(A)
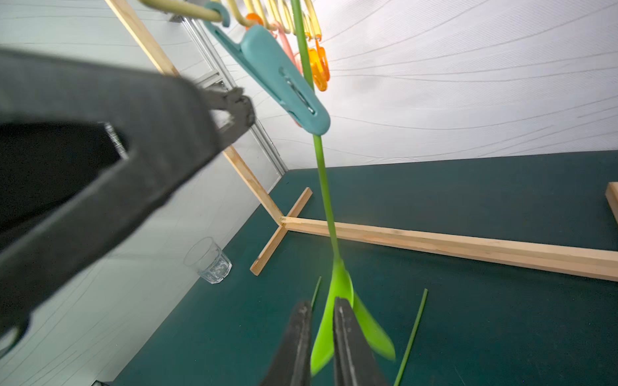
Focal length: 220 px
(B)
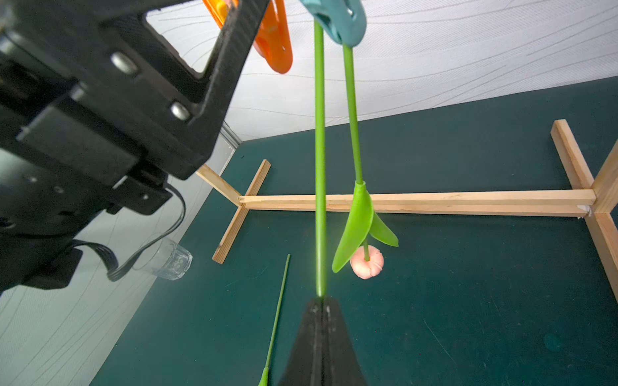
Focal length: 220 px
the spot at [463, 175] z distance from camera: 0.36 m
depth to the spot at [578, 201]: 0.25 m
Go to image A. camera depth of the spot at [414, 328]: 0.32 m
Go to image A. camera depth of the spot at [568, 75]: 0.35 m
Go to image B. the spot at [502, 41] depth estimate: 0.37 m
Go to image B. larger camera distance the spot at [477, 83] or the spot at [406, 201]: The spot at [477, 83]
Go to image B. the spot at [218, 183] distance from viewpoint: 0.50 m
